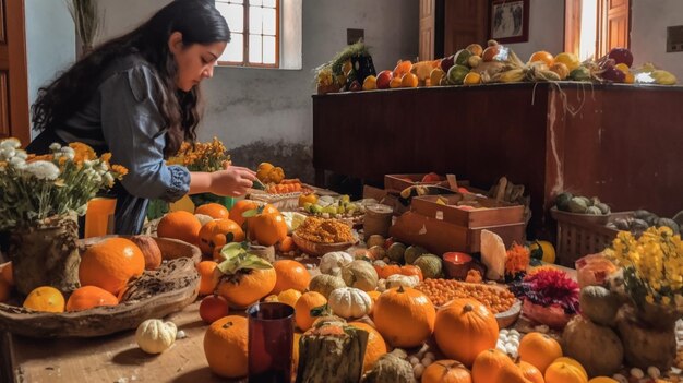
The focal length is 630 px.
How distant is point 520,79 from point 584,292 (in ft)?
6.30

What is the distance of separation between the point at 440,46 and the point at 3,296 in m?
7.00

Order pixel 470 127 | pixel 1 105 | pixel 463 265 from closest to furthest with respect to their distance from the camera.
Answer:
pixel 463 265, pixel 470 127, pixel 1 105

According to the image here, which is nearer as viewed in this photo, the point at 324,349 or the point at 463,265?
the point at 324,349

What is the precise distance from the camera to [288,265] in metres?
1.65

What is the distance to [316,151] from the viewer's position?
5.86 m

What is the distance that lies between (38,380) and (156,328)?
0.23m

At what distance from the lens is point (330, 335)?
1.11 meters

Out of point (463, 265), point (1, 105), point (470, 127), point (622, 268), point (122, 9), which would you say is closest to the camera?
point (622, 268)

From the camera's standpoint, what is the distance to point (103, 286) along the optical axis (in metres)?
1.47

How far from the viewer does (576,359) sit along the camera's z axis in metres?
1.29

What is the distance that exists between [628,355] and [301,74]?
6.59 m

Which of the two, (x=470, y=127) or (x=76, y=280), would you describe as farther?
(x=470, y=127)

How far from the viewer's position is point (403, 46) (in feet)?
26.9

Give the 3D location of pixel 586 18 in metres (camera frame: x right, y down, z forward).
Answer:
(2.78, -1.97, 7.18)

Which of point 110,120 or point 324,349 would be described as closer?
point 324,349

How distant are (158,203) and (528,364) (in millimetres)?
2242

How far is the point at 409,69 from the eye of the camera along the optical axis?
430cm

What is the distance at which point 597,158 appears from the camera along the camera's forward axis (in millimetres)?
3023

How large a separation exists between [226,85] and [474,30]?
3154 mm

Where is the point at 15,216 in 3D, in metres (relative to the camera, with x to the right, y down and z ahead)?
(-0.72, 0.06, 1.39)

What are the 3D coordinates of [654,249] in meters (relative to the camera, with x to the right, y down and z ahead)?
(0.59, 0.11, 1.21)

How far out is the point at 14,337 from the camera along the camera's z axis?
1.35 metres
